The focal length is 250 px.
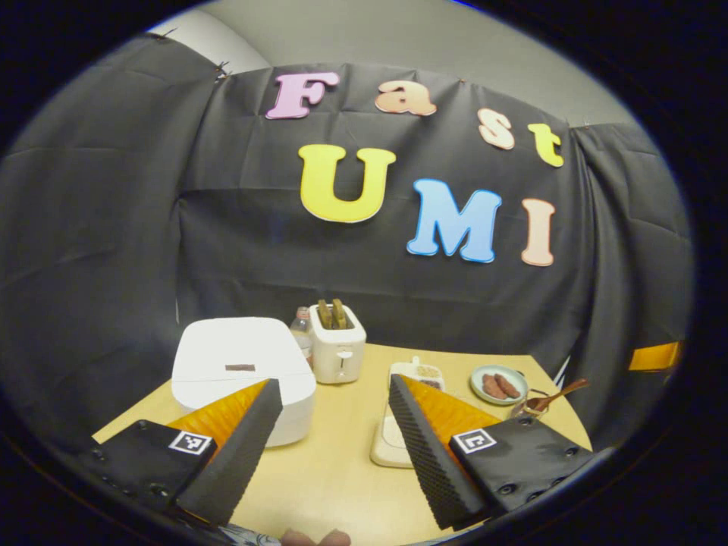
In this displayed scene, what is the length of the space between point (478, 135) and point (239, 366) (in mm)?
1163

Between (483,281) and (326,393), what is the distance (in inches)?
28.97

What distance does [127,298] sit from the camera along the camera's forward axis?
0.548m

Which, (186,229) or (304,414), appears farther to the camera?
(186,229)

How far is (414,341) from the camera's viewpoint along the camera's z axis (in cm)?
96.2

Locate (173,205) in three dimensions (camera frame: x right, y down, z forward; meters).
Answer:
(-0.786, -0.330, 0.745)

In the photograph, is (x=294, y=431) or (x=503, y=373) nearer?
(x=294, y=431)

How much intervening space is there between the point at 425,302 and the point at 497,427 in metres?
0.879

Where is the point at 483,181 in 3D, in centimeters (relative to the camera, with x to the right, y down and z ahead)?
(47.7, -40.0, 80.3)

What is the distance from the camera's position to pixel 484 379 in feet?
2.149

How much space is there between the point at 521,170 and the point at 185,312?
165.2 cm

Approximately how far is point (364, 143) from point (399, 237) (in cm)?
43.4

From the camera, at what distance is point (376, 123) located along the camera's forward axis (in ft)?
2.573

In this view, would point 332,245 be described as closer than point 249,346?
No

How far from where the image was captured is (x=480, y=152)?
2.543ft

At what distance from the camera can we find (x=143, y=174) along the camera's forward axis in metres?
0.540

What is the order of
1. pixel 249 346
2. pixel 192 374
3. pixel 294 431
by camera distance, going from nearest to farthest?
pixel 192 374 → pixel 294 431 → pixel 249 346

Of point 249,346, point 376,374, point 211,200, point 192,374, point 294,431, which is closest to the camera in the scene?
point 192,374

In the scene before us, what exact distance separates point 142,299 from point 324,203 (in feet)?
2.728

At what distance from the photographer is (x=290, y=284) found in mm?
898

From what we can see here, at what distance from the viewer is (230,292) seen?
2.905 feet

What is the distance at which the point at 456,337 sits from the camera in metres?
0.949

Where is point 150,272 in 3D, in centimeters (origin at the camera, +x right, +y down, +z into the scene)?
(-82.1, -0.6, 66.9)
